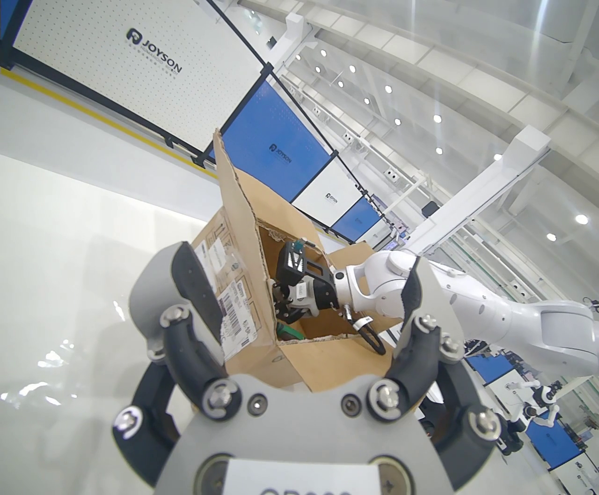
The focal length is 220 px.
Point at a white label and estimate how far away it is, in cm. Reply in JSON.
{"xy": [237, 330], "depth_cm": 25.5}
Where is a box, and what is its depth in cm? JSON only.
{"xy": [237, 248], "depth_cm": 28.5}
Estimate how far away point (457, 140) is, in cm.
648.9
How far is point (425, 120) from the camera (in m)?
6.70
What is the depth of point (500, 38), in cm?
433.4
